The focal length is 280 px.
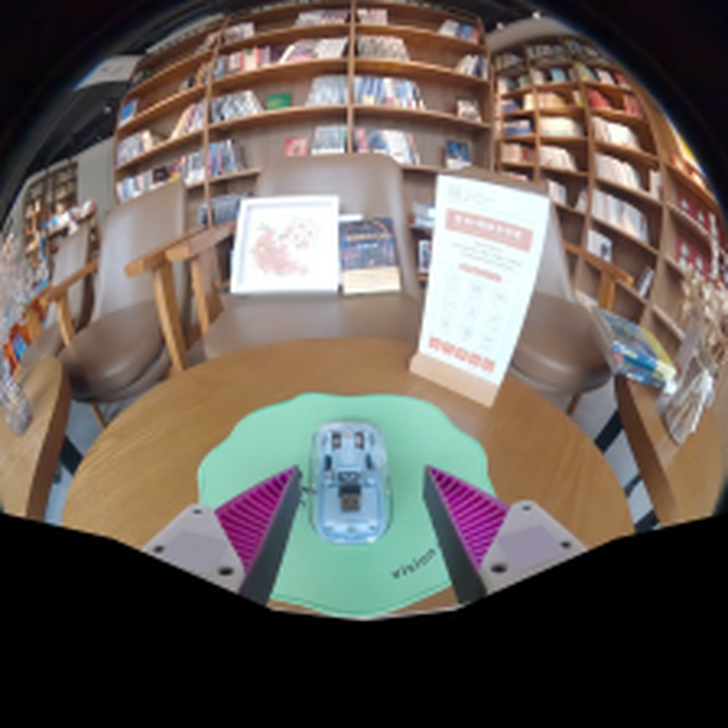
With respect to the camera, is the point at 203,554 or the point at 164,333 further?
the point at 164,333

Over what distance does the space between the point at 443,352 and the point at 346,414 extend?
0.13 meters

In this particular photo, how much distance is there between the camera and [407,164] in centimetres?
136.5

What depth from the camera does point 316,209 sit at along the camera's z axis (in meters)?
0.71

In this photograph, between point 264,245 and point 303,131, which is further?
point 303,131

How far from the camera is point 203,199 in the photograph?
4.897 feet

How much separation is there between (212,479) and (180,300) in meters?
0.73

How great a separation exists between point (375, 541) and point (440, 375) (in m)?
0.20

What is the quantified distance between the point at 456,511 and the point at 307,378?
24.1cm

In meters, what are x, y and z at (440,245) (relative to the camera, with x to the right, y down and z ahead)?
(0.072, -0.112, 0.248)

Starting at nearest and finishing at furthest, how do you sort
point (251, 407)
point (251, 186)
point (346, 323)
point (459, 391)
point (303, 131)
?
point (251, 407) < point (459, 391) < point (346, 323) < point (303, 131) < point (251, 186)

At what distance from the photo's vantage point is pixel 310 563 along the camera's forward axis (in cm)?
15.9

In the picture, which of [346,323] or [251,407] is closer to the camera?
[251,407]

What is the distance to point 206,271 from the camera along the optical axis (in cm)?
60.1

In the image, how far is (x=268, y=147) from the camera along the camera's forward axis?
1.39 m

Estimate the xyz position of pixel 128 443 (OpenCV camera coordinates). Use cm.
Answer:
(-26.0, 8.9, 21.8)

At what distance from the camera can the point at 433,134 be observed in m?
1.41

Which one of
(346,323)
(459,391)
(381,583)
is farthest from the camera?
(346,323)

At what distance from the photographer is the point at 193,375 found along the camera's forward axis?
0.31 metres

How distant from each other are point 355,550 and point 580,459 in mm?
242

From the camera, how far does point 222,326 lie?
0.59 m

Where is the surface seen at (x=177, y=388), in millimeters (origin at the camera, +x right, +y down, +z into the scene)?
(-229, 31, 293)

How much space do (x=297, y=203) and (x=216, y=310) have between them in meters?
0.38
